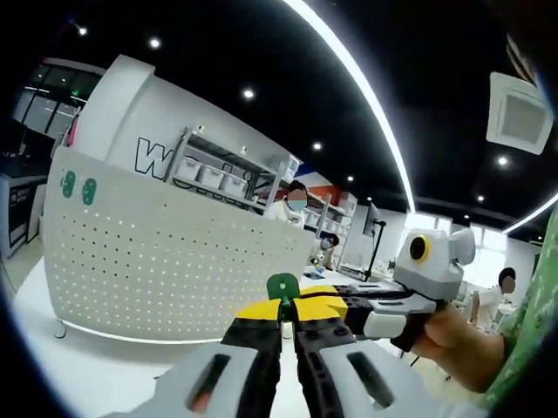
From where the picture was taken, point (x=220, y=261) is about 1.2 feet away.
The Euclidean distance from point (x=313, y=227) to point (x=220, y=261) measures 11.8 feet.
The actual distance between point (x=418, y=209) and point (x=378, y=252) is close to 6.1 feet.
